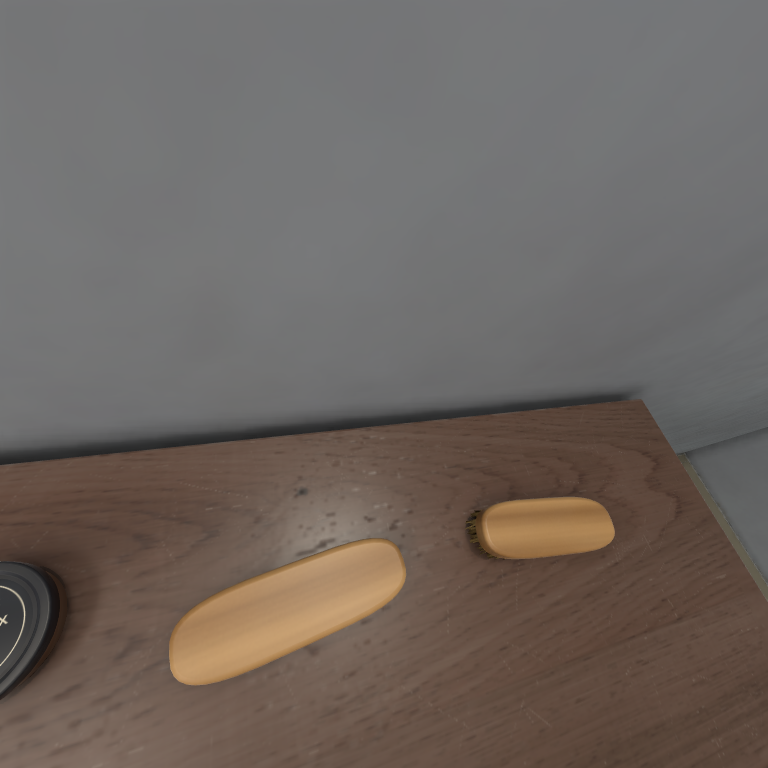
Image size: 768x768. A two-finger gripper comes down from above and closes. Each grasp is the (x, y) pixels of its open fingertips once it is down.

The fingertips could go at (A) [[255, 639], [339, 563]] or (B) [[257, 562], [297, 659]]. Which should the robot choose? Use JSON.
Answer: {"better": "B", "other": "too_narrow"}

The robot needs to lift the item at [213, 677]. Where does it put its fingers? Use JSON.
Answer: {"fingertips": [[290, 546], [311, 656]]}

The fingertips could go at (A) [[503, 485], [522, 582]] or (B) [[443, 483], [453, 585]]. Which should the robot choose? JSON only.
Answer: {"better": "A", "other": "misses"}

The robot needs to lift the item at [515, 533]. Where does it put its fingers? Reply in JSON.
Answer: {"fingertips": [[521, 491], [544, 571]]}

